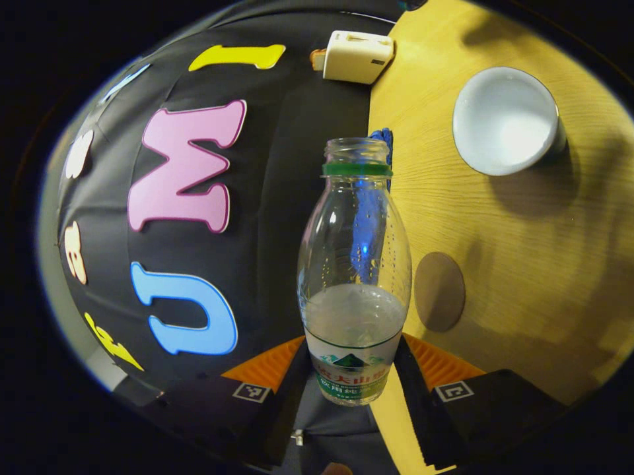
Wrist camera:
- depth from camera for the spot at x=357, y=384
Roughly is fine. Answer in a sentence.
- Along the camera's viewing axis, the spot at x=357, y=384 is 4 inches out.
- depth from camera for the spot at x=221, y=319
Roughly is fine. Answer in a sentence.
- Along the camera's viewing axis, the spot at x=221, y=319 is 20 inches out.
- depth from camera for the spot at x=245, y=99
Roughly is fine. Answer in a sentence.
- Along the camera's viewing axis, the spot at x=245, y=99 is 17 inches out.
- depth from camera for the spot at x=361, y=211
Roughly is fine. Answer in a sentence.
- Along the camera's viewing axis, the spot at x=361, y=211 is 4 inches out.
- depth from camera for the spot at x=374, y=345
Roughly is fine. Answer in a sentence.
- Along the camera's viewing axis, the spot at x=374, y=345 is 4 inches out.
